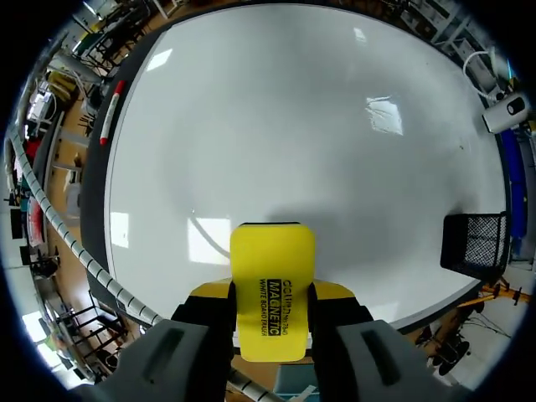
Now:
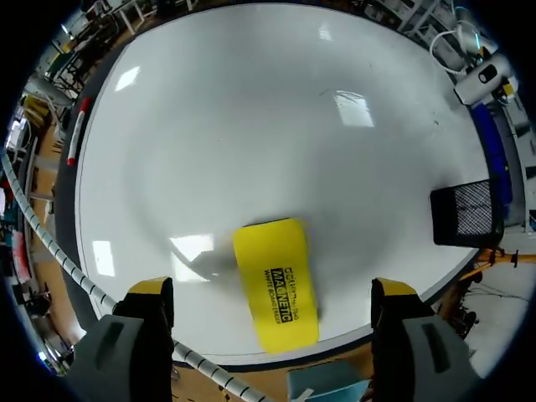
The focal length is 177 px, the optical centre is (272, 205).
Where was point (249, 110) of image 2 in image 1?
[285, 108]
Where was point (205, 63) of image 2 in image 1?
[244, 55]
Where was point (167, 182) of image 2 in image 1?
[199, 166]
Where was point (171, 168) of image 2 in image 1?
[204, 154]
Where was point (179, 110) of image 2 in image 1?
[216, 99]
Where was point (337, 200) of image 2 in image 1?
[355, 205]
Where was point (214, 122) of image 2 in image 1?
[250, 115]
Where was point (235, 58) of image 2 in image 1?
[274, 53]
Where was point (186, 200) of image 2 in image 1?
[215, 185]
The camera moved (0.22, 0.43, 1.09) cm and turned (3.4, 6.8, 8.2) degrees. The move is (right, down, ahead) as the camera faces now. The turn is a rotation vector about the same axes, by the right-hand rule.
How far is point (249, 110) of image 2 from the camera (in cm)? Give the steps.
Same point in image 1: (285, 108)
Lens distortion: too large to triangulate
Depth by eye ≈ 15.1 cm
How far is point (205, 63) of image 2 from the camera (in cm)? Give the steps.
Same point in image 1: (244, 55)
Lens distortion: too large to triangulate
Depth by eye ≈ 15.5 cm
